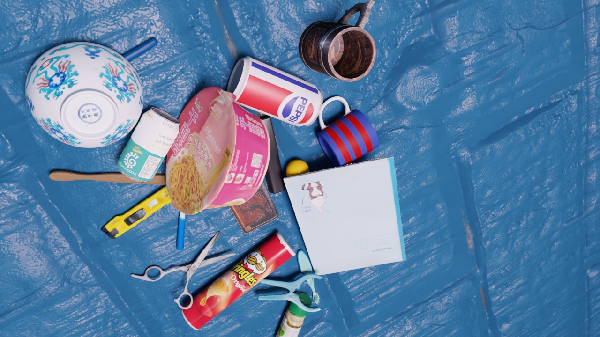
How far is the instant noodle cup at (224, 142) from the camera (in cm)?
61.2
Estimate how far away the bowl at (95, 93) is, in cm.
55.5
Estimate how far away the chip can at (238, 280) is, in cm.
75.9
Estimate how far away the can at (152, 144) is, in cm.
62.0
